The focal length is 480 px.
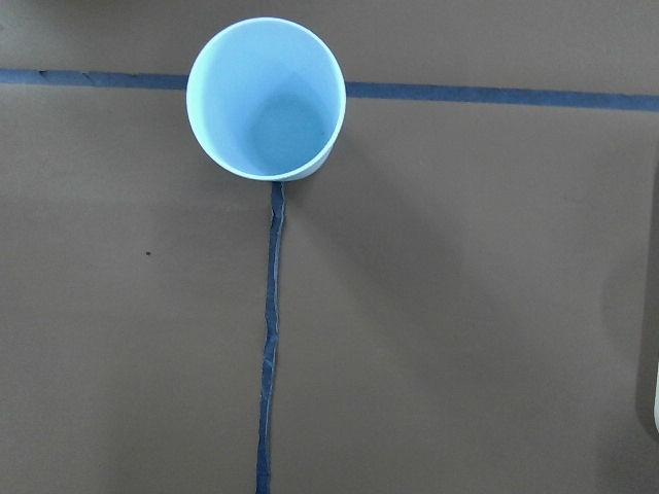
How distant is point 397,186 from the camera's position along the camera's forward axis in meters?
0.33

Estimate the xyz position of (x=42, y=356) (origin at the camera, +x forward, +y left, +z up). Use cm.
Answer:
(34.3, 20.6, -7.7)

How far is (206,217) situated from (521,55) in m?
0.25

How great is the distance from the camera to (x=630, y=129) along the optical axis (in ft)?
1.07

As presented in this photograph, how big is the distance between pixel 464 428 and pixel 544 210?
15.8cm

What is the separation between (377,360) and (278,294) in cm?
8.2

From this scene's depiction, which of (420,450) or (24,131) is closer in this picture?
(420,450)

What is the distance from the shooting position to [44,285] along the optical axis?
0.35m

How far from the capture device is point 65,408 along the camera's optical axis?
13.41 inches

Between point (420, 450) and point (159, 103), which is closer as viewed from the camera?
point (420, 450)

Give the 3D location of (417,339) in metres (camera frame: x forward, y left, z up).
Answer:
(0.329, -0.060, -0.061)

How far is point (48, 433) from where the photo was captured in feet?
1.12

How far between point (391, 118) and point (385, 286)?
0.385 ft

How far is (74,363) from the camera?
342mm

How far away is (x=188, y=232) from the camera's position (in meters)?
0.34

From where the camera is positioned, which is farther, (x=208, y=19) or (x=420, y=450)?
(x=208, y=19)

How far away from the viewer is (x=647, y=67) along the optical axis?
0.33m

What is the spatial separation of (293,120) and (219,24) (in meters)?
0.10

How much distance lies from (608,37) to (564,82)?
1.73 inches

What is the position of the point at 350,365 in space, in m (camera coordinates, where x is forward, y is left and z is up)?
(0.331, -0.014, -0.080)

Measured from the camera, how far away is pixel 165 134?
34.6cm
